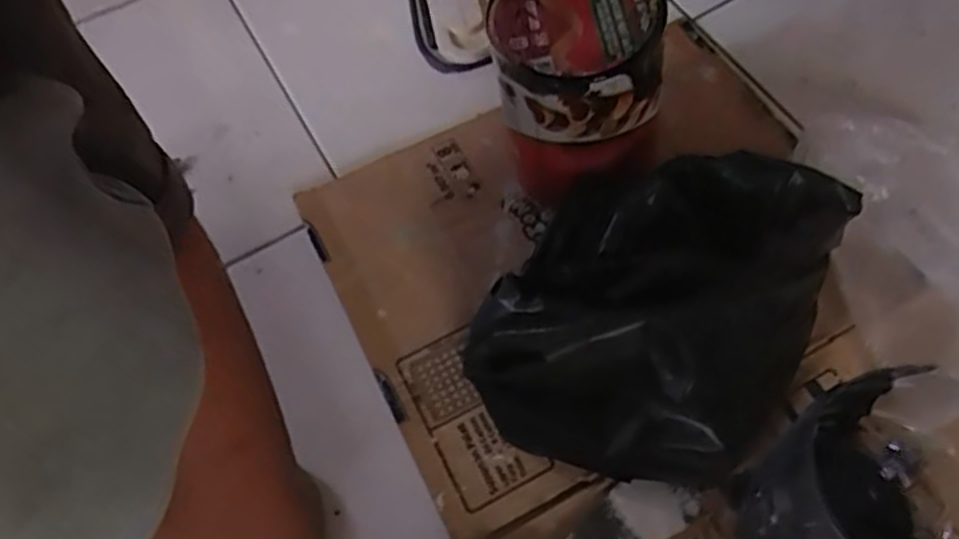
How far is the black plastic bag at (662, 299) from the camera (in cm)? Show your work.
Endpoints: (743, 150), (614, 481)
Actual size ≈ 19.5 cm
Size in the image = √((743 − 614)² + (481 − 150)²) = 355 px
Focal length ≈ 760 px
Depth = focal length × actual size ÷ size in the image = 760 × 19.5 ÷ 355 = 41.7 cm
